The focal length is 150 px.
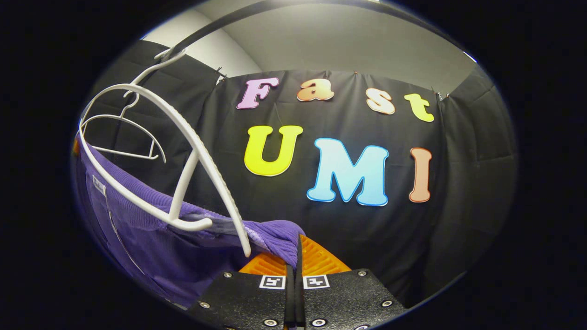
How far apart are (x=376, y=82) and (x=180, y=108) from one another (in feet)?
4.749

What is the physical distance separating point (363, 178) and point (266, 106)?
29.53 inches

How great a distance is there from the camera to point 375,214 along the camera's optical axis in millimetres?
544

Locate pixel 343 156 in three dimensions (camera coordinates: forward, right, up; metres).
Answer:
(0.644, 0.225, 0.046)

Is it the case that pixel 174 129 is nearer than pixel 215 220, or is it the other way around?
pixel 215 220

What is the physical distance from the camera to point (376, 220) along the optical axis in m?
0.537

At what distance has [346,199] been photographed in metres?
0.585

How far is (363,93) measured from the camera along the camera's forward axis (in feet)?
2.505

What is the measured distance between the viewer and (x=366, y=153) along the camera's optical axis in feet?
2.072

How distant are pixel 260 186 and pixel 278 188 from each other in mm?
94

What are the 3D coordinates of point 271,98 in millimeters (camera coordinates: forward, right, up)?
(905, -149, 509)

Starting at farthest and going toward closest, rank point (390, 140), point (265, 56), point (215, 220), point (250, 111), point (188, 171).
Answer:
point (265, 56), point (250, 111), point (390, 140), point (215, 220), point (188, 171)

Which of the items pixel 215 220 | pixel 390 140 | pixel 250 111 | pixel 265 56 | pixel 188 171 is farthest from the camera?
pixel 265 56

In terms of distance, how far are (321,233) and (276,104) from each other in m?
0.859

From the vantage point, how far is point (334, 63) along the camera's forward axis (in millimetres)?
1954

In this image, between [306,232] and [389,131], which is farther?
[389,131]

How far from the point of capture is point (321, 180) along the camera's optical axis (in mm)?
628

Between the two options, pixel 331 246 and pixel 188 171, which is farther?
pixel 331 246

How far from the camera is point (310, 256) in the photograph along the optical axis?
0.096m

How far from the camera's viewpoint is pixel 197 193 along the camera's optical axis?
74.5 centimetres

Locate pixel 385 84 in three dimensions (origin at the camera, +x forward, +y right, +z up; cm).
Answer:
(75.6, 64.9, 64.7)

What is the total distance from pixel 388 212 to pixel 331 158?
0.388m
